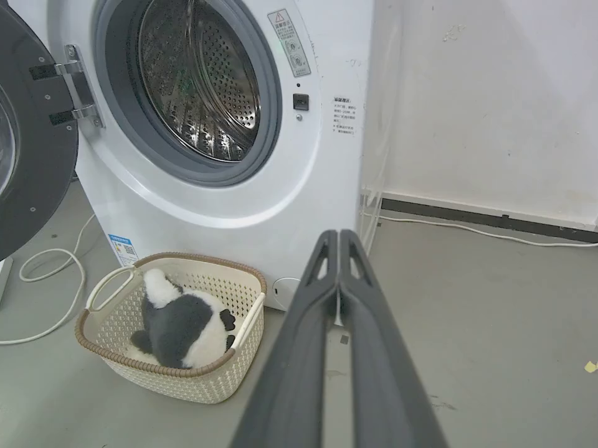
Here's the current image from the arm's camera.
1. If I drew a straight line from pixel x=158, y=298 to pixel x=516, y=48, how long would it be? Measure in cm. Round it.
99
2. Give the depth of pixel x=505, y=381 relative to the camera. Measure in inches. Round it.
22
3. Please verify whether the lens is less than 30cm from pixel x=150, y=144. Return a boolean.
false
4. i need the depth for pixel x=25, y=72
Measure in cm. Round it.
49
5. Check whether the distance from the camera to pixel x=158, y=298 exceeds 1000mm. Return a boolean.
false
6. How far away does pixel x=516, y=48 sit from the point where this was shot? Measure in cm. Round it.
68
